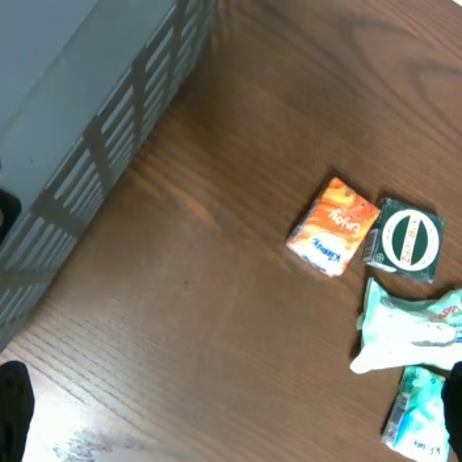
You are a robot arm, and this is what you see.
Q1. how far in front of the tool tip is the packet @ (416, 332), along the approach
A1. 0.222 meters.

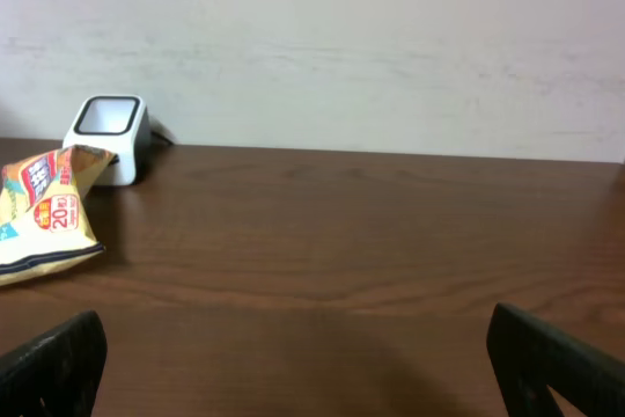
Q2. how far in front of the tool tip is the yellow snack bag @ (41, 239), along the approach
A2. 0.192 meters.

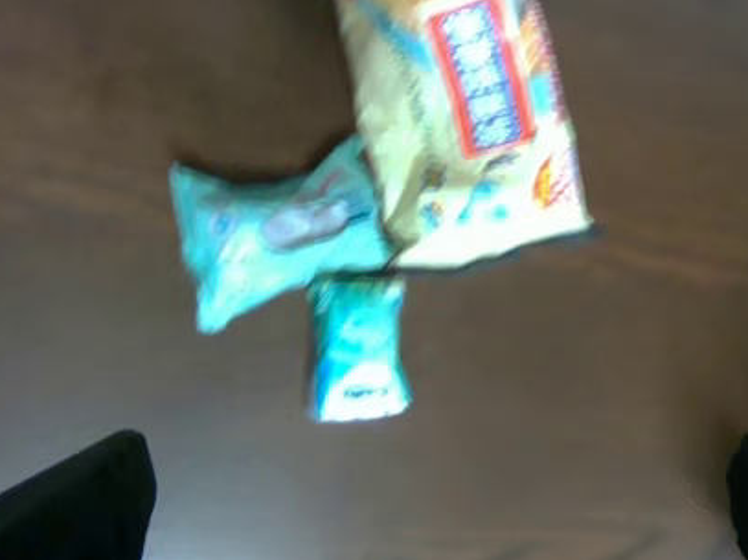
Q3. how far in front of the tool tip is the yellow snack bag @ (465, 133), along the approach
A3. 0.269 meters.

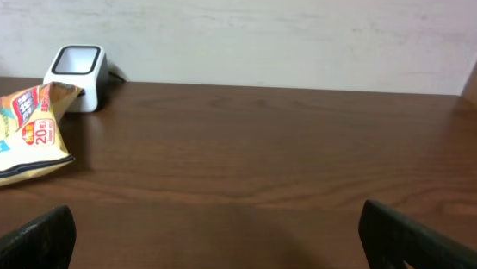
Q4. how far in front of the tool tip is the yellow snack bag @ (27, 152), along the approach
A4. 0.192 meters.

